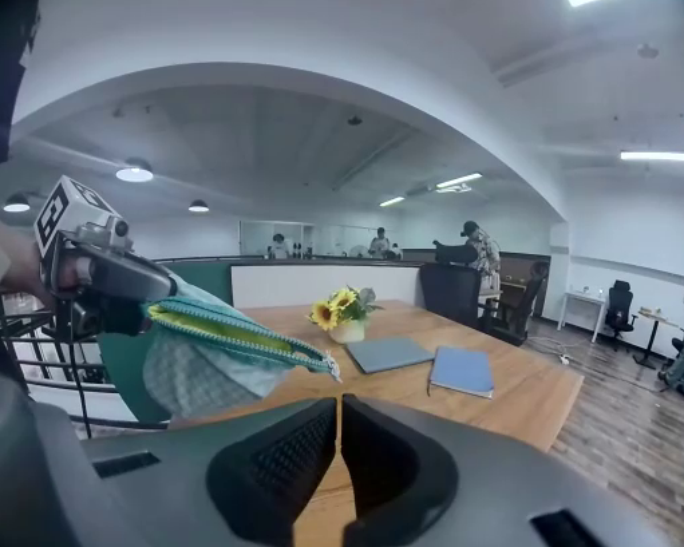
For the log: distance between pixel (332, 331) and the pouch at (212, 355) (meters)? Roughly 0.50 m
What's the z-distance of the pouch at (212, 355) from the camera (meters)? Roughly 0.12 m
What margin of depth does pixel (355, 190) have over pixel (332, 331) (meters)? Roughly 4.65 m
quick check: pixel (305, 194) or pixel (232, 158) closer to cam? Pixel (232, 158)
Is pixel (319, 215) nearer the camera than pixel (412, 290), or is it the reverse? Pixel (412, 290)
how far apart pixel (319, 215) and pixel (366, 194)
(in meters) Roughly 1.47 m
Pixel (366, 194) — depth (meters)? Roughly 5.37 m
